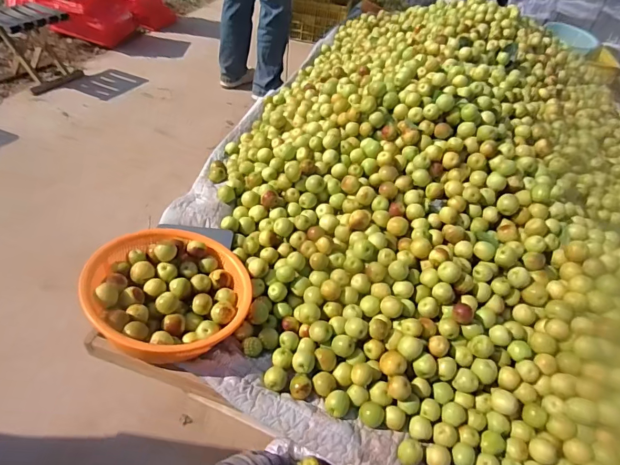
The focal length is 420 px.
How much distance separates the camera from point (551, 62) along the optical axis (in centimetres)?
150.5

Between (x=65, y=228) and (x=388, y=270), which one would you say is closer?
(x=388, y=270)

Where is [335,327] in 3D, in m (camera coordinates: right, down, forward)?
(0.044, 0.165, 0.729)

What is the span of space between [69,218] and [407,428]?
1.247 m

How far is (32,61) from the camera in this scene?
223.9cm

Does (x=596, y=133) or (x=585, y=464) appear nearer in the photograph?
(x=585, y=464)

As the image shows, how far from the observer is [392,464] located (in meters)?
0.622

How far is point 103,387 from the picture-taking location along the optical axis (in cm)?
104.0

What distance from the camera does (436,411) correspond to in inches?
26.83

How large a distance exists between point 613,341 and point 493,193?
0.341 meters

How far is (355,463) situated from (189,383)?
280mm

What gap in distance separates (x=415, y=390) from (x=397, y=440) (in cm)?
7.9

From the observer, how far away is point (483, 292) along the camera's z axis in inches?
30.72

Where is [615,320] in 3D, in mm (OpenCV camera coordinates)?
(520, 149, 727)

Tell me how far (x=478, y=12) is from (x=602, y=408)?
1.329 metres

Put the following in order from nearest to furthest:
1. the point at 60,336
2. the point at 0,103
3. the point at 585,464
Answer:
the point at 585,464, the point at 60,336, the point at 0,103

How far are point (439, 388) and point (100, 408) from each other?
2.639 ft

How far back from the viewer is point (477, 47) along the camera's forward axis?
1.269 m

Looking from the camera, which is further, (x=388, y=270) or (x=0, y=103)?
(x=0, y=103)

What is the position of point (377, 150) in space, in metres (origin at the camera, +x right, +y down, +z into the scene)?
(0.152, -0.186, 0.952)

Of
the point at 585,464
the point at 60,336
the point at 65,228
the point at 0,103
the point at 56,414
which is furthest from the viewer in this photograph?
the point at 0,103

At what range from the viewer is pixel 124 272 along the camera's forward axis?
71.3cm

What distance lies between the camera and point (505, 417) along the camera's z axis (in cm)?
68.4
